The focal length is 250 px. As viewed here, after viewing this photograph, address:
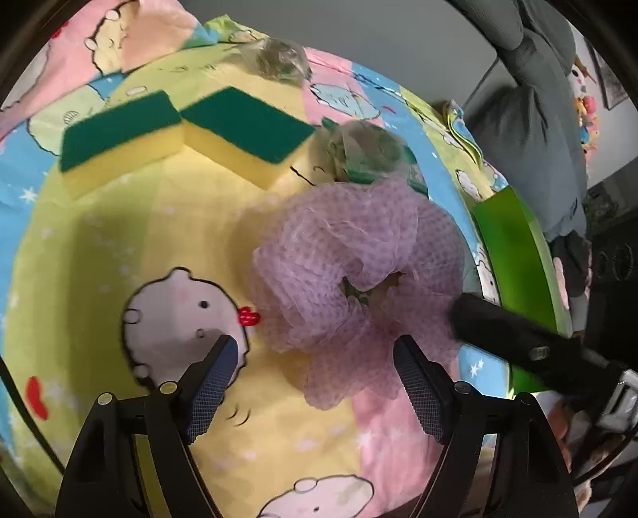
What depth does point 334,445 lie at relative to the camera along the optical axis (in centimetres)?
11.8

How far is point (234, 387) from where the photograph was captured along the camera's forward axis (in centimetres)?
11.2

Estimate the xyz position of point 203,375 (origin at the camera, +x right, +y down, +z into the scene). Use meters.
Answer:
(-0.041, 0.037, 0.077)

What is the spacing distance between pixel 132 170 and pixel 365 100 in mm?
337

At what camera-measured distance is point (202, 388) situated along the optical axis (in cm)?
7.2

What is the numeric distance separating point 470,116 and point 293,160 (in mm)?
678

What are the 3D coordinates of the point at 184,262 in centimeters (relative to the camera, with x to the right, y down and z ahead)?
(-7.4, -0.6, 12.4)

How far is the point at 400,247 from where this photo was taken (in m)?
0.11

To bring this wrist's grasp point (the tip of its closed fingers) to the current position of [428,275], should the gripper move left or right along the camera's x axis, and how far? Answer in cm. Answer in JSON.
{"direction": "right", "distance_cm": 5.6}

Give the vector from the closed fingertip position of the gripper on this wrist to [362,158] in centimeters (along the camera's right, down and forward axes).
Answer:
(3.1, -11.3, 2.3)

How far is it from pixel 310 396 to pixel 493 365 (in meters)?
0.23

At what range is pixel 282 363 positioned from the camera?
12.7cm

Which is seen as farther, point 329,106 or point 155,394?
point 329,106

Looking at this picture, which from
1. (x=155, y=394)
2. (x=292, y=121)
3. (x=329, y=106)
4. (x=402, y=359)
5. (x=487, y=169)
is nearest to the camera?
(x=155, y=394)

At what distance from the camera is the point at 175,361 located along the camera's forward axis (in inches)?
4.08

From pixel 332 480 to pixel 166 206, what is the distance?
0.20m

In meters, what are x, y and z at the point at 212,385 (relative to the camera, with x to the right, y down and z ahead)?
(-0.039, 0.042, 0.080)

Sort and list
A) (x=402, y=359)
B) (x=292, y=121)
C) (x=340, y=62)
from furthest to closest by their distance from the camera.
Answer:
(x=340, y=62), (x=292, y=121), (x=402, y=359)

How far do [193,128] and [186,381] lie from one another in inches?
6.17

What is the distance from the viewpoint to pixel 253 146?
0.467 feet

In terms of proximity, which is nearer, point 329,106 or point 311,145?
point 311,145

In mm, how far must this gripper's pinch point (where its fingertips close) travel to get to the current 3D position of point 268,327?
27

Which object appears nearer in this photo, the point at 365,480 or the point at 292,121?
the point at 365,480

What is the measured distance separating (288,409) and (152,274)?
0.342ft

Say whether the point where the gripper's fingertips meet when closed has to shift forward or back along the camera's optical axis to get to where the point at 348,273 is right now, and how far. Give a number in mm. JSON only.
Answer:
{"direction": "back", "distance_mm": 21}

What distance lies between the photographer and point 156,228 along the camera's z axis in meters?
0.12

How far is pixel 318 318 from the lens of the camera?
0.11 m
